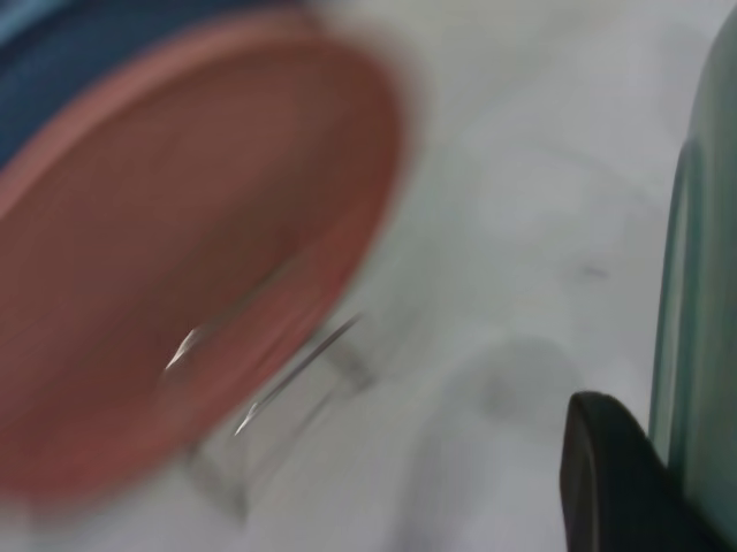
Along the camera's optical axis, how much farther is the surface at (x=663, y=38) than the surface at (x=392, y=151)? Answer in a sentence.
The gap is 16.4 cm.
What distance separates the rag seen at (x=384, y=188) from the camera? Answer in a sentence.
This photo doesn't show any rag.
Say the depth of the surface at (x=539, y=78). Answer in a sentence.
It's roughly 44.4 cm from the lens.
